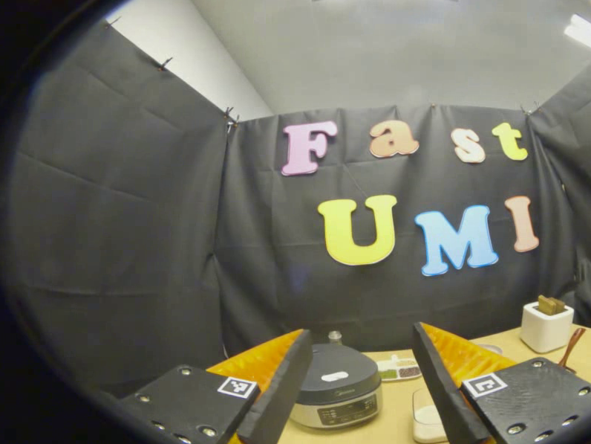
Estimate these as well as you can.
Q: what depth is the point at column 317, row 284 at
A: around 101.4 cm
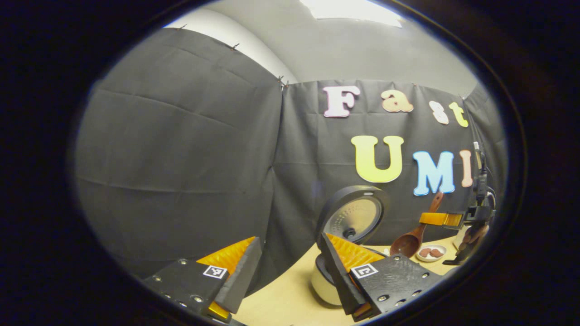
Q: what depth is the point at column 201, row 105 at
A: around 55.7 cm
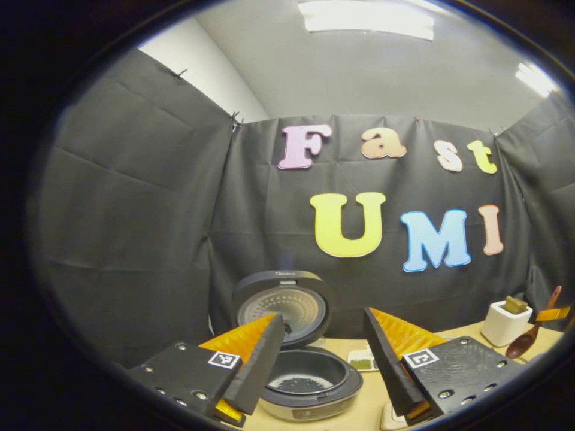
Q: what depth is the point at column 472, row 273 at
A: around 56.8 cm
